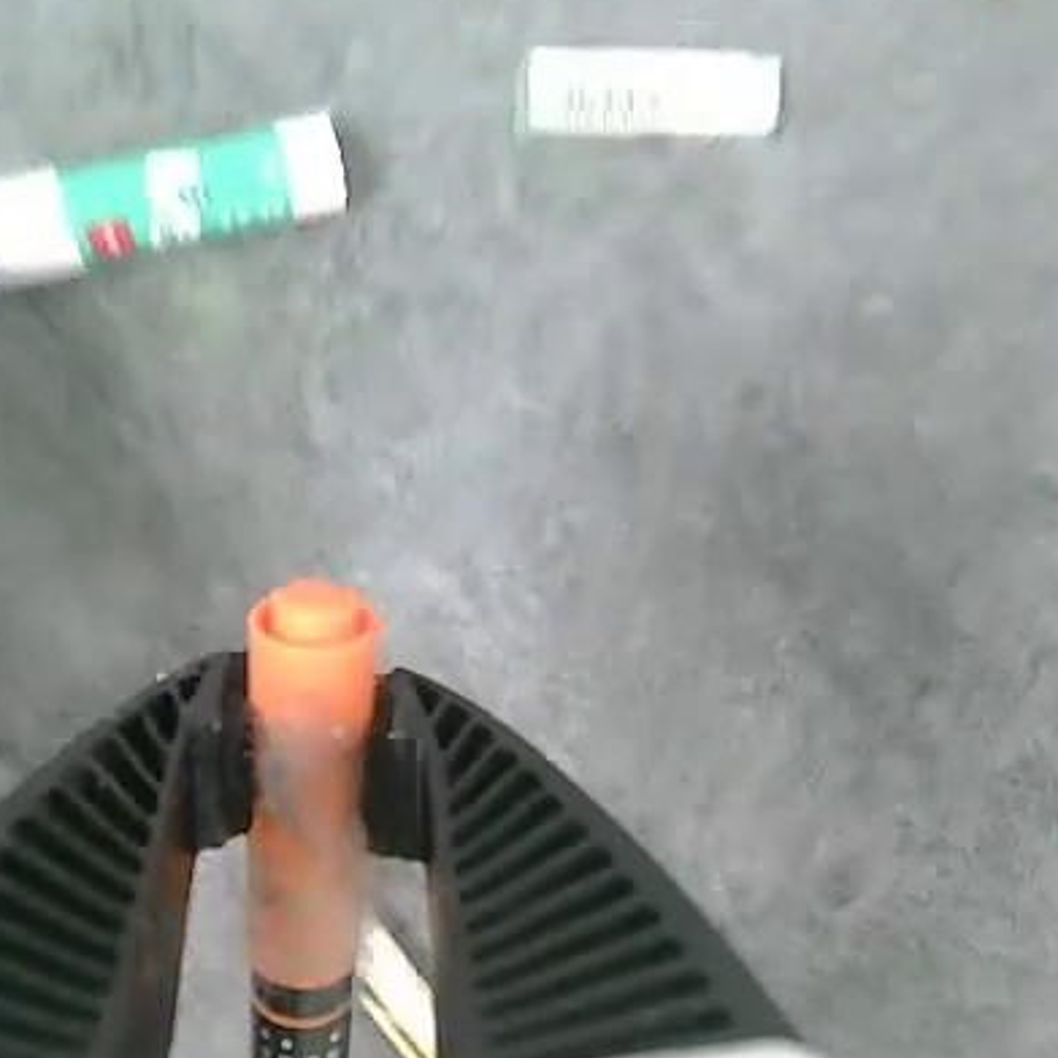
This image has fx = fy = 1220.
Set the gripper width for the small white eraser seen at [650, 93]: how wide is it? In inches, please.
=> Around 0.9 inches, I'd say.
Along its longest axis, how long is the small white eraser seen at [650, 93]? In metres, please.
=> Looks like 0.069 metres.
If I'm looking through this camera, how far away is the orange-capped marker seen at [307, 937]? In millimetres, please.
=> 135 millimetres or so.
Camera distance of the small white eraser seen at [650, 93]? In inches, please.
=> Estimated at 12.2 inches.
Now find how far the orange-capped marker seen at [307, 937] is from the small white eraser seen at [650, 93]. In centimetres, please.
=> ~24.2 centimetres
